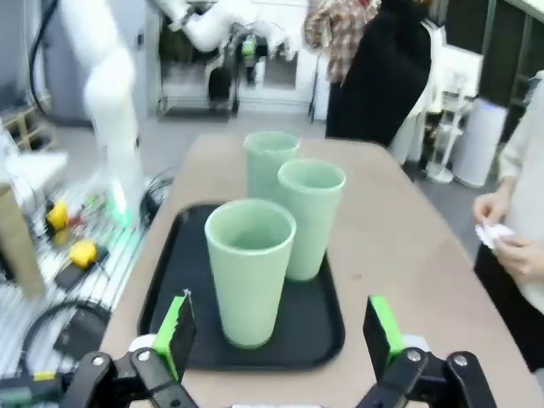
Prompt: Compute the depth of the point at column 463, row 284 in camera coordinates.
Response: Looks like 46.8 centimetres.

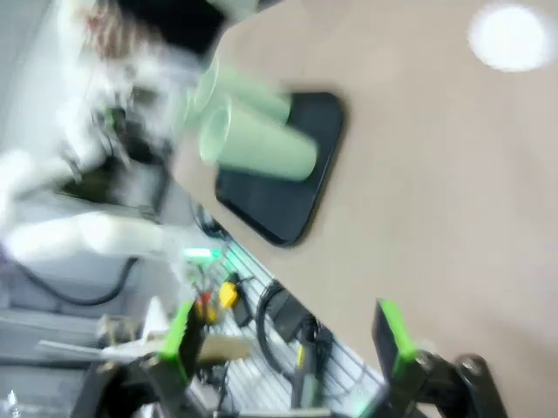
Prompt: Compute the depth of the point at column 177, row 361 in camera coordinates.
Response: Looks like 9.7 centimetres.

